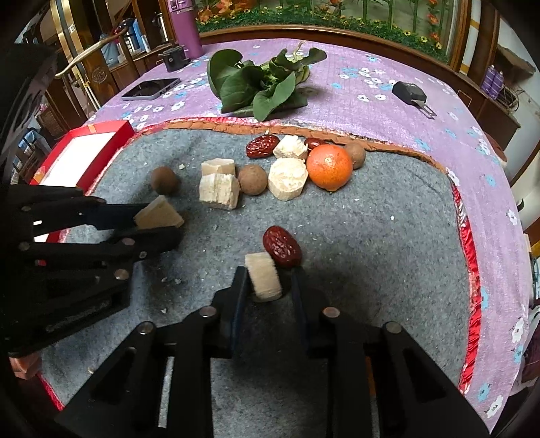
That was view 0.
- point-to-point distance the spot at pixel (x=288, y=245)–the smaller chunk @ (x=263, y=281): 3 centimeters.
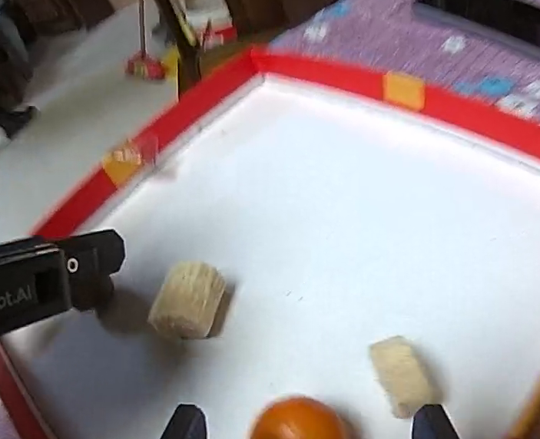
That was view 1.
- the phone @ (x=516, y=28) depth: 30 centimeters.
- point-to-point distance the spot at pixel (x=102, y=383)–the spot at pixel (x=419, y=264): 16 centimeters.
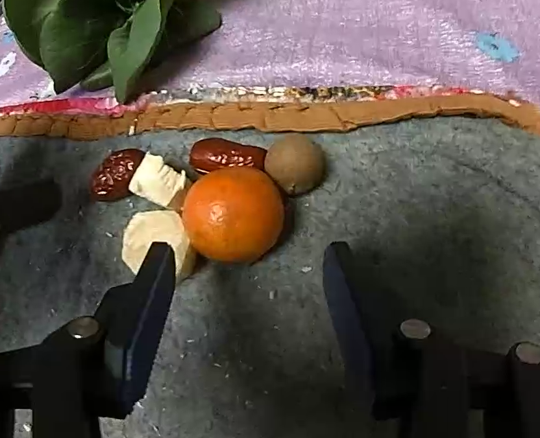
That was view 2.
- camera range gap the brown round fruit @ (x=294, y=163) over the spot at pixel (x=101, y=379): 7 centimeters.
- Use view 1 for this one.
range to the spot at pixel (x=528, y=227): 19 centimeters.
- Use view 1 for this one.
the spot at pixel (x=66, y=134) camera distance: 217 centimeters.
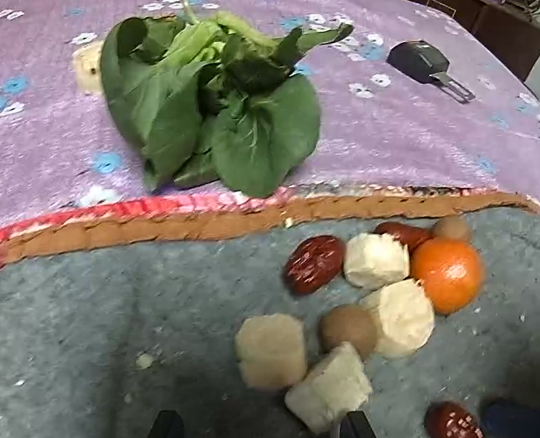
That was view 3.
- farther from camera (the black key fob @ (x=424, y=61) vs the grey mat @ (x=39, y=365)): The black key fob.
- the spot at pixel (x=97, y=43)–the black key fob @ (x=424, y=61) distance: 27 centimeters.
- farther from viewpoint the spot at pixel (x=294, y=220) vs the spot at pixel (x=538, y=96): The spot at pixel (x=538, y=96).
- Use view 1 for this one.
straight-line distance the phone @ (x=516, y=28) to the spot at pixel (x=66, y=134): 223 centimeters.
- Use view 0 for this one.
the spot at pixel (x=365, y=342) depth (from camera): 6 centimeters.
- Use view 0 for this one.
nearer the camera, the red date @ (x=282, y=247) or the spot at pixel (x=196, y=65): The red date @ (x=282, y=247).
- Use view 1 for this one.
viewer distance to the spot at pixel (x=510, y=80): 27 centimeters.
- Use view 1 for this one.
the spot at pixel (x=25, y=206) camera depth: 186 centimeters.
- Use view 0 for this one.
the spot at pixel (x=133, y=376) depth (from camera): 4 centimeters.
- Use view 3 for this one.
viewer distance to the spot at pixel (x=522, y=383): 16 centimeters.
